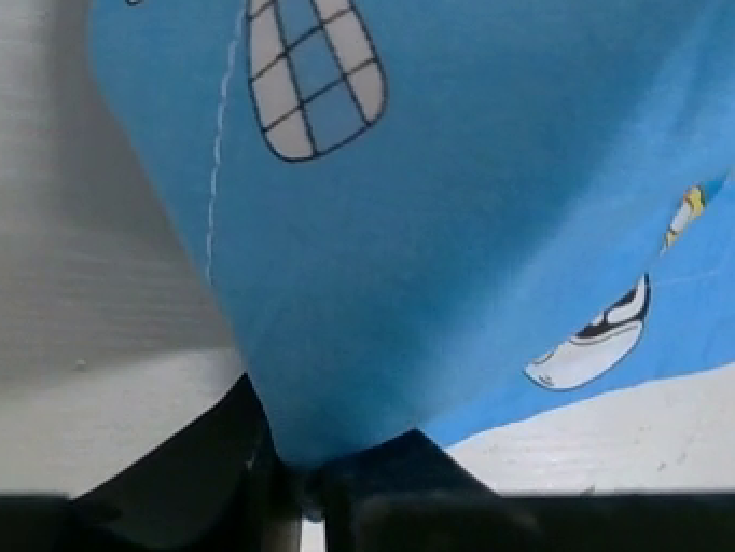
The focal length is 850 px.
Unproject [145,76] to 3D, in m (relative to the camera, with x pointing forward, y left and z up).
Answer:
(0.111, 0.030, 0.026)

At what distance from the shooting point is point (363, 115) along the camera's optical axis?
9.9 cm

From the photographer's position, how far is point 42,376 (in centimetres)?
13.6

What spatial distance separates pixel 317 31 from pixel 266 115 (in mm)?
12

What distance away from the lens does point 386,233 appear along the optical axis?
0.098m

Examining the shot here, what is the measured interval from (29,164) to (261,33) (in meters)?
0.042

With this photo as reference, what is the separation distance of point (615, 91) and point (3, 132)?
0.269 ft

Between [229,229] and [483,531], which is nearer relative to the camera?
[483,531]

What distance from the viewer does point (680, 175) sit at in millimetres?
97

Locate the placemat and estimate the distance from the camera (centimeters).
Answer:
(557, 57), 9.3 centimeters

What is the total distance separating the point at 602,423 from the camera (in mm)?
204

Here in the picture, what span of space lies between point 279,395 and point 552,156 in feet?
0.140

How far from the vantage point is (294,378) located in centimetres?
10.2

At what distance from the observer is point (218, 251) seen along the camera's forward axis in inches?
4.18

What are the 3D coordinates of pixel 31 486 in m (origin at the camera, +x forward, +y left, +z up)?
(0.145, 0.058, -0.036)

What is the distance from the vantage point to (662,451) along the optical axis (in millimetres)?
219

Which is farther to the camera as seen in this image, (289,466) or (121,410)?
(121,410)
